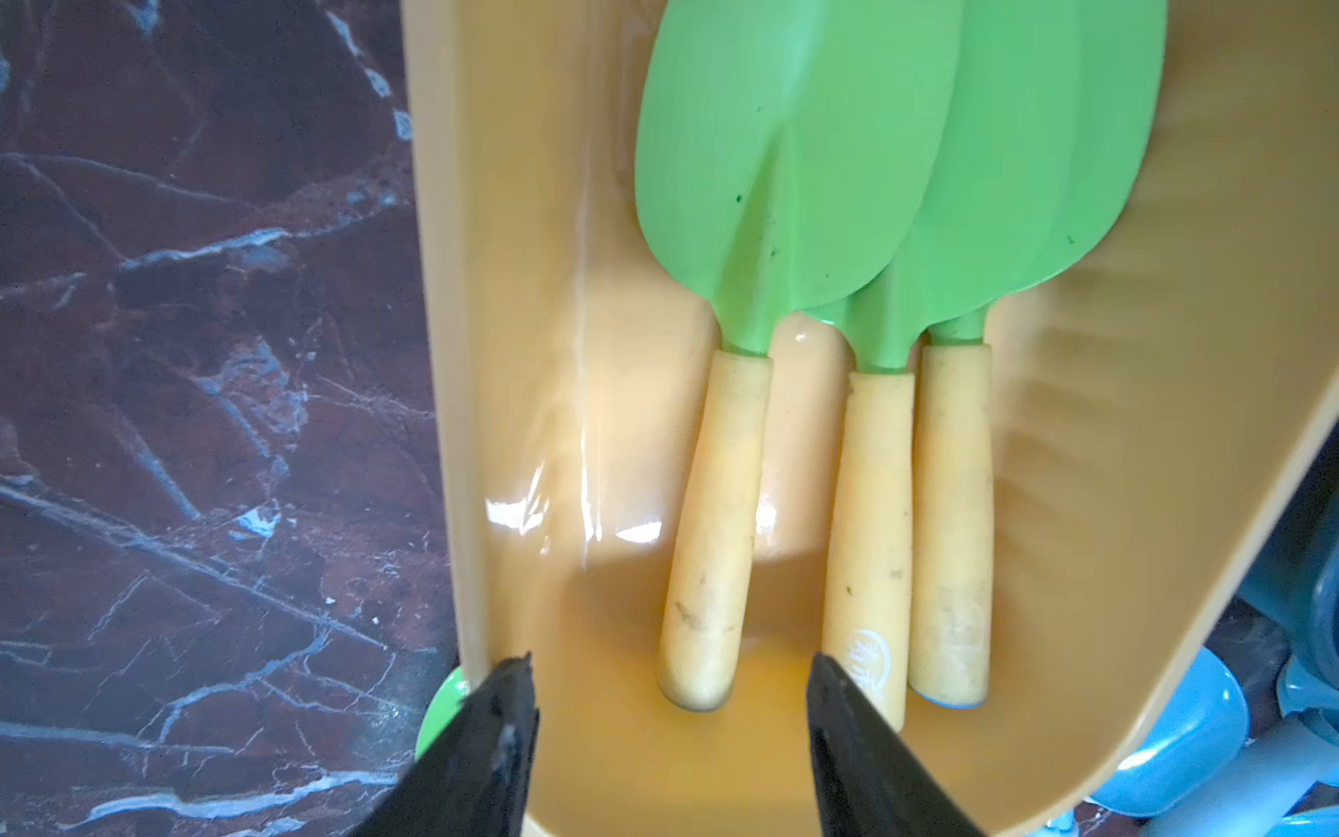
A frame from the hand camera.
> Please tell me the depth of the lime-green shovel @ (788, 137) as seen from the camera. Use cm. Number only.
11
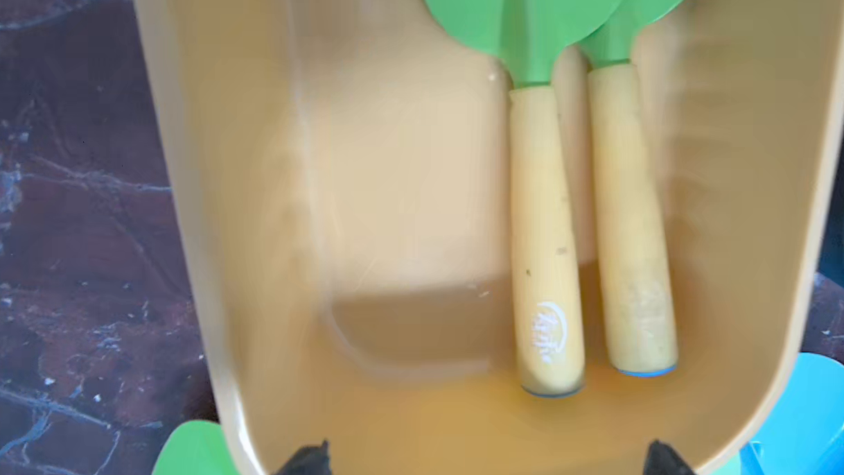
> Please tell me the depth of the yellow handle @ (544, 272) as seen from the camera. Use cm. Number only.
15
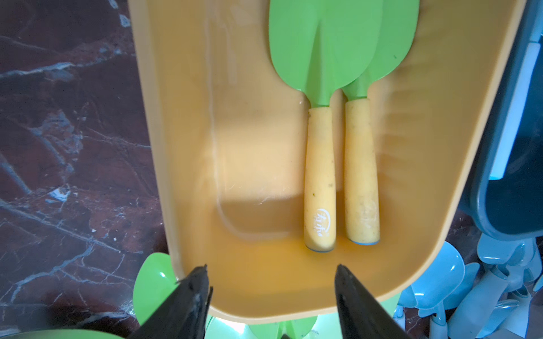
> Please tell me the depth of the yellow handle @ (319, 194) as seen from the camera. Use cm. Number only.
14
